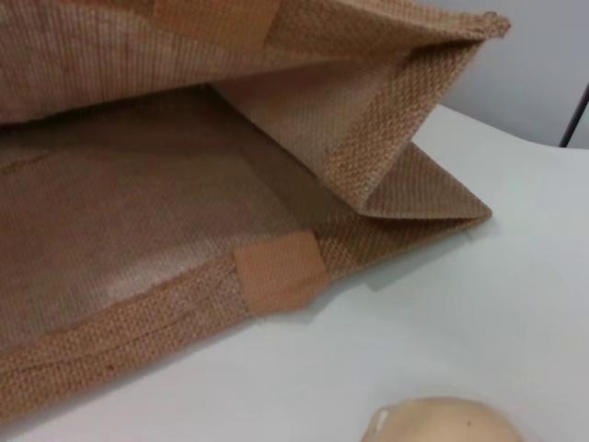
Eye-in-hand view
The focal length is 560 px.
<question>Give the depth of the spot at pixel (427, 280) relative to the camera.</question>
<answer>~9.7 inches</answer>
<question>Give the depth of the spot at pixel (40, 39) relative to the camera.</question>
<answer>~8.5 inches</answer>
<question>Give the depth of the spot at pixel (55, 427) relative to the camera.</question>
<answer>~7.9 inches</answer>
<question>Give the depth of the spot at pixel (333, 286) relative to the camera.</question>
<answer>~9.6 inches</answer>
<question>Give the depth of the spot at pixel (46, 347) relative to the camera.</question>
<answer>~8.6 inches</answer>
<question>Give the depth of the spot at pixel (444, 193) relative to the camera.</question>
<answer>~10.3 inches</answer>
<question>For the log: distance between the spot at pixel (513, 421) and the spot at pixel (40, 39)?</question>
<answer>~8.9 inches</answer>
